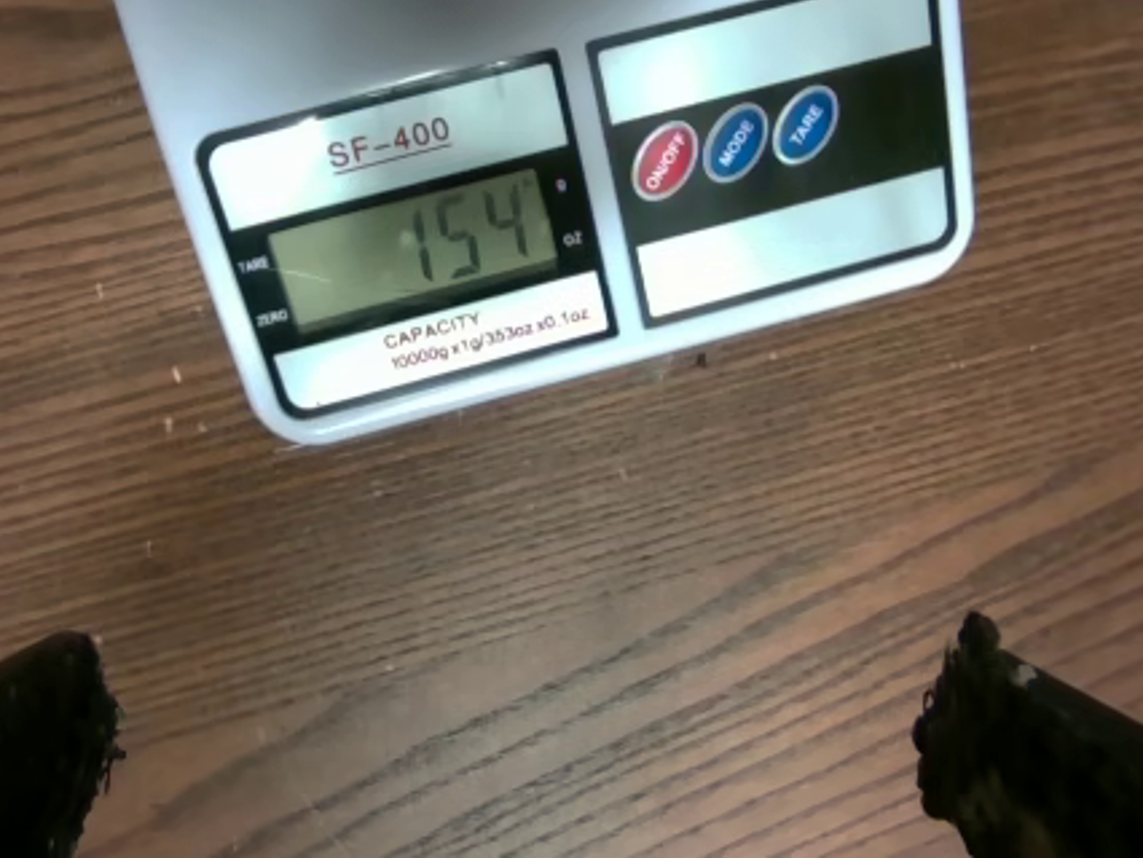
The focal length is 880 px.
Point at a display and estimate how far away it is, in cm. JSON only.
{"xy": [411, 250], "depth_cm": 16.6}
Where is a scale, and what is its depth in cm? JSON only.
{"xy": [562, 121], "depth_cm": 16.2}
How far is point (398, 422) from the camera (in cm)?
17.6
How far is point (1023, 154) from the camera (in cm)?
19.3
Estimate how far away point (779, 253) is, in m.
0.175
